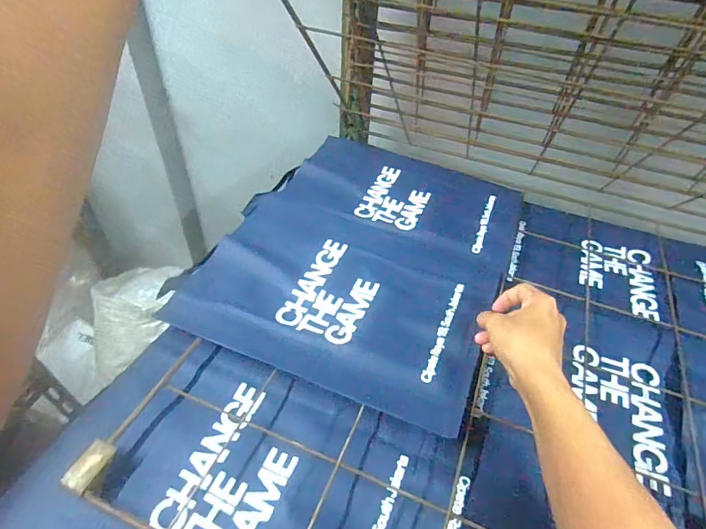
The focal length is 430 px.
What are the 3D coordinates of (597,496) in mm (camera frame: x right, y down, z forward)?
(169, 161, 295)

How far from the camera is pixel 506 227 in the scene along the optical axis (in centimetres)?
62.5

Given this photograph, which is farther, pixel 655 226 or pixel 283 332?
pixel 655 226

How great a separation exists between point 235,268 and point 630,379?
478 millimetres

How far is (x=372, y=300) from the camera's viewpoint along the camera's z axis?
1.664 feet

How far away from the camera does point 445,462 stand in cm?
39.9

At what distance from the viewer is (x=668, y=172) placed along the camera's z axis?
0.593 m

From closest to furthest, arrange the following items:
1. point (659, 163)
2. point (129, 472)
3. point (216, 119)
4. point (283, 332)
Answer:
point (129, 472)
point (283, 332)
point (659, 163)
point (216, 119)

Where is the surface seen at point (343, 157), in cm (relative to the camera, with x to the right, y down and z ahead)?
(-1.8, -18.7, 74.1)

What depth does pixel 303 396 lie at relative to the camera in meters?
0.447

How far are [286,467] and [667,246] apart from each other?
61.8cm

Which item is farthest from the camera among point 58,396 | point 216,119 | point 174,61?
point 216,119

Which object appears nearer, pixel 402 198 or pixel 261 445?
pixel 261 445

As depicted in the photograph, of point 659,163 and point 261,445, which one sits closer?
point 261,445

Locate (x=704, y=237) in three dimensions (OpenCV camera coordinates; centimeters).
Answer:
(52.3, -4.0, 63.8)

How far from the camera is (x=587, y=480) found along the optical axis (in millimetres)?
302

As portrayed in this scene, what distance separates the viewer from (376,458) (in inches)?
15.85

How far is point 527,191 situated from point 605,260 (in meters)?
0.156

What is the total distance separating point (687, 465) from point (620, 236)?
352 millimetres

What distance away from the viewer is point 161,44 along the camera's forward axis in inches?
38.31

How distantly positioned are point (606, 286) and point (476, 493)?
1.168 ft

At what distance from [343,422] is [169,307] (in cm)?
22.7

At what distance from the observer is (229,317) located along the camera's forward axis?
0.471m
